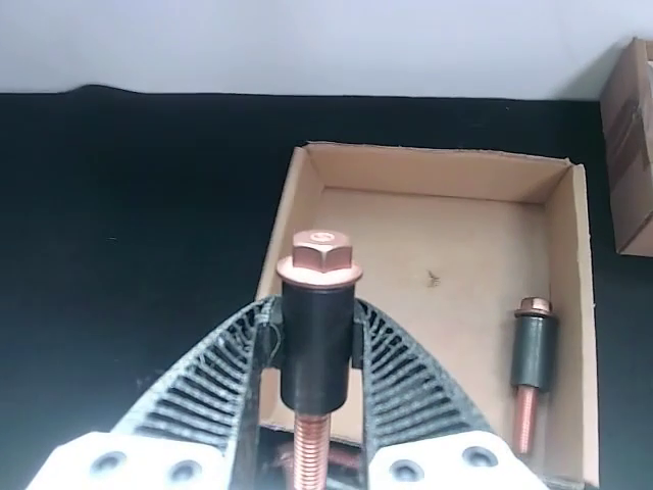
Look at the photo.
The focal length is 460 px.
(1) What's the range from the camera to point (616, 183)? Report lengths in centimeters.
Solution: Approx. 26.0 centimeters
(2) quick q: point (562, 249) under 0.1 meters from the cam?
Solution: No
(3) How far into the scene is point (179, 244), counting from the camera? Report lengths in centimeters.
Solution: Approx. 29.9 centimeters
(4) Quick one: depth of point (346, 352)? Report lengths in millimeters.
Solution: Approx. 121 millimeters
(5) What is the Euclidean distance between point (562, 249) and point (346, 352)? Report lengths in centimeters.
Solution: Approx. 16.2 centimeters
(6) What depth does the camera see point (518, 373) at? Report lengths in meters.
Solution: Approx. 0.215 meters
